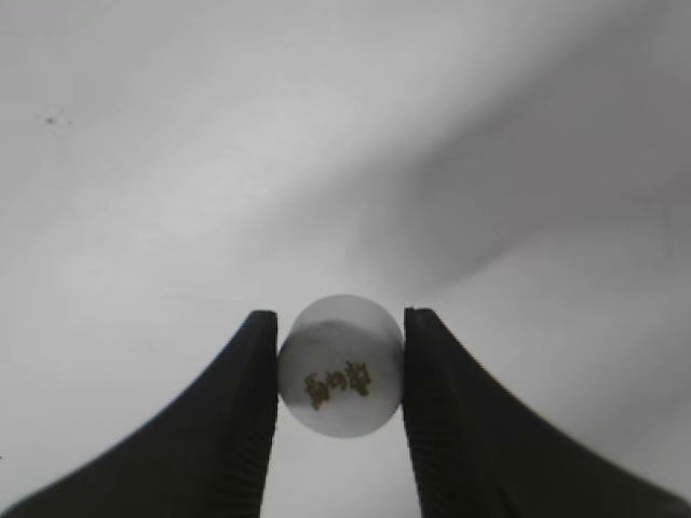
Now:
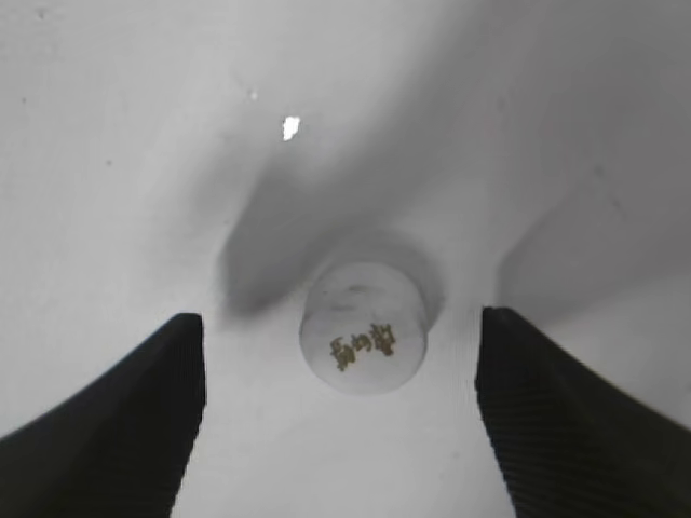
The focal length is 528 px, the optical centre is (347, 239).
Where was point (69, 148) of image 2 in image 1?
[267, 67]
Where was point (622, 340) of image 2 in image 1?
[630, 346]
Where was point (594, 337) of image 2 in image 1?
[611, 338]
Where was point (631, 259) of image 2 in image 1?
[659, 284]
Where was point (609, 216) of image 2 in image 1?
[655, 247]
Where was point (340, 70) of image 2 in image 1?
[503, 76]
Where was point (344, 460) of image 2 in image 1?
hidden
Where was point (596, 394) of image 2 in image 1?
on the gripper
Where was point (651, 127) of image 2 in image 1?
out of view
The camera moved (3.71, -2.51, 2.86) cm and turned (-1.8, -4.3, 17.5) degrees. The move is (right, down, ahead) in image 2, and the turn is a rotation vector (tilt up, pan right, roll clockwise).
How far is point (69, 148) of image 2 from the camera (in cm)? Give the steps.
Same point in image 1: (267, 67)
Lens distortion: small
Corrected for the turn = (267, 67) rotated by (1.8, 4.3, -17.5) degrees = (256, 77)
Shift in x = 256 - 69 = 187 px
Pixels from centre = 256 - 347 = -91 px
Depth = (focal length × move right - pixels from centre × move ahead) / shift = (528 × 3.71 - (-91) × 2.86) / 187 = (1958.88 - (-260.26)) / 187 = 2219.14 / 187 = 11.9 cm
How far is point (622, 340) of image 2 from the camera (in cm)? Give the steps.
Same point in image 1: (630, 346)
Lens distortion: small
Corrected for the turn = (630, 346) rotated by (1.8, 4.3, -17.5) degrees = (699, 234)
Shift in y = 234 - 340 = -106 px
Pixels from centre = 234 - 239 = -5 px
Depth = (focal length × move down - pixels from centre × move ahead) / shift = (528 × (-2.51) - (-5) × 2.86) / (-106) = (-1325.28 - (-14.3)) / (-106) = -1310.98 / (-106) = 12.4 cm
